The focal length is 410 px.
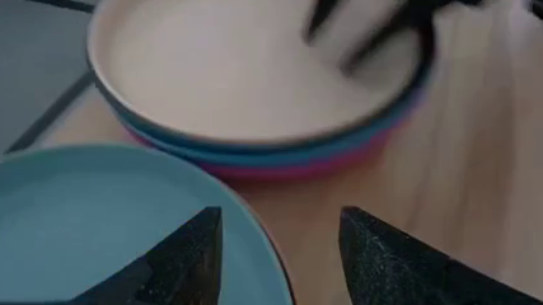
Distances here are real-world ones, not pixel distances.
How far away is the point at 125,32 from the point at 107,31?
0.01 meters

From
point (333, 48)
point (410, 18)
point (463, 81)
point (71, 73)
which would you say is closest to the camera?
point (410, 18)

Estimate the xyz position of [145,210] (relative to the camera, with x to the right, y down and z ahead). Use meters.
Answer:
(-0.060, 0.027, 0.193)

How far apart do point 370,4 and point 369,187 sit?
4.38 inches

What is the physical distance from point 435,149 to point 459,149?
0.051 feet

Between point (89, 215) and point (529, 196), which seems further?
point (529, 196)

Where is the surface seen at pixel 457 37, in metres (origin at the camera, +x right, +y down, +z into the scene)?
(0.154, -0.096, 0.351)

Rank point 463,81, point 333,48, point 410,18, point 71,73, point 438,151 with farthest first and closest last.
point 71,73, point 463,81, point 438,151, point 333,48, point 410,18

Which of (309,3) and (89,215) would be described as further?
(309,3)

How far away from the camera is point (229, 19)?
26.8cm

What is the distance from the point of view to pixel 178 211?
190mm

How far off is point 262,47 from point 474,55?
0.616 ft

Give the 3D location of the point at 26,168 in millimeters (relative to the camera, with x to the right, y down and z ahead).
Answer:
(-120, 8, 194)

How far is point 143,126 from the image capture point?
20.3cm

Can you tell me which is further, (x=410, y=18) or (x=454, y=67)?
(x=454, y=67)

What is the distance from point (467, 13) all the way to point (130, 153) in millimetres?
323

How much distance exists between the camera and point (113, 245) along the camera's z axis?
187 millimetres

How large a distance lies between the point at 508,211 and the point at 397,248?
0.667 feet

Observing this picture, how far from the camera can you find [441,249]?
0.23 metres

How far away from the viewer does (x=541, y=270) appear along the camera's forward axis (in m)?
0.23

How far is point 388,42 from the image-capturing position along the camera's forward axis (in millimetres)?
217

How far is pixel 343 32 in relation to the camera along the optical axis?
0.812 feet

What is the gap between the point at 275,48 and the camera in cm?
25.1
